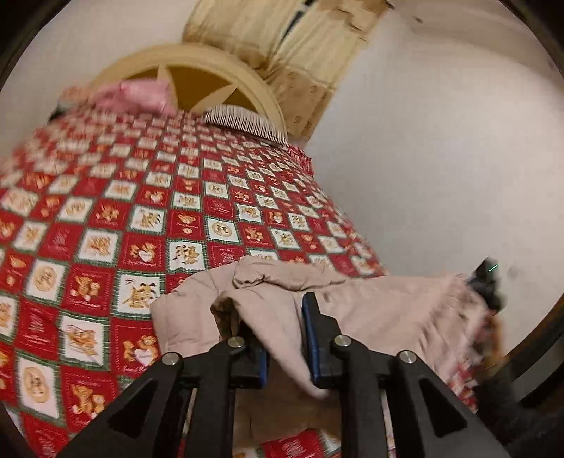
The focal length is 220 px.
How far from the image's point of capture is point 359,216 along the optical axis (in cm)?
184.0

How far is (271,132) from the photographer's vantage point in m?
1.349

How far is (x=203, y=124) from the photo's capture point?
1.128 metres

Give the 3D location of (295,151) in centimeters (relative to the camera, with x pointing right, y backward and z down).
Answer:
(7.8, -177.3, -78.5)

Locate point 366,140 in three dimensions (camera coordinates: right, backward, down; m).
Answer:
(0.748, -1.803, -0.959)

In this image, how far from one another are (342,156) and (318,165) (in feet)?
0.879

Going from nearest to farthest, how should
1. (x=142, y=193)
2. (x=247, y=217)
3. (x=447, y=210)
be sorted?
(x=142, y=193) → (x=247, y=217) → (x=447, y=210)

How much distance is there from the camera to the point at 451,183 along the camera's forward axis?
3.777ft

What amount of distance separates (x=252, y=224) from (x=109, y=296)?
15.97 inches

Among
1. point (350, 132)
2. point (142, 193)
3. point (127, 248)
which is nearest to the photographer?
point (127, 248)

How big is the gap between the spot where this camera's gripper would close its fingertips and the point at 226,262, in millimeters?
322

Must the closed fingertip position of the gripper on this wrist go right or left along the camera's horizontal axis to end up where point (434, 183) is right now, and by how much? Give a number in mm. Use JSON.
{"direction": "right", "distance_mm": 1062}

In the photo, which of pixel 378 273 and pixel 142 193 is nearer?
pixel 142 193

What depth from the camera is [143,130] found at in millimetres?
707

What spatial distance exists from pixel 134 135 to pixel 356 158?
1.834m

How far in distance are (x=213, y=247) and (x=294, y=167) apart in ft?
3.256

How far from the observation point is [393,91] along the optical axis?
151.8 cm

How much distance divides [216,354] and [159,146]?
0.845m

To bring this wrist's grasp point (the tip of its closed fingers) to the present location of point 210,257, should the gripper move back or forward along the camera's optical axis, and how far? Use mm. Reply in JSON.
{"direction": "forward", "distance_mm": 284}

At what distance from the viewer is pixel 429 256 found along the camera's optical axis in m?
1.287

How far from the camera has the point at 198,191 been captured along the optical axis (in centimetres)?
56.8

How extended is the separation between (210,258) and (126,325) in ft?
0.715

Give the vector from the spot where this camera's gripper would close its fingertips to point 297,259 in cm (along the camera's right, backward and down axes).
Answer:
(2.7, -43.0, 1.1)

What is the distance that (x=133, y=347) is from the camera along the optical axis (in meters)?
0.207

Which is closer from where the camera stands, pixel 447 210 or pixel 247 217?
pixel 247 217

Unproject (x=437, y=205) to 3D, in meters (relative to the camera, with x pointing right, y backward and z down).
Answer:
(1.056, -1.248, -0.256)

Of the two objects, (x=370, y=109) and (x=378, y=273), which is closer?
(x=378, y=273)
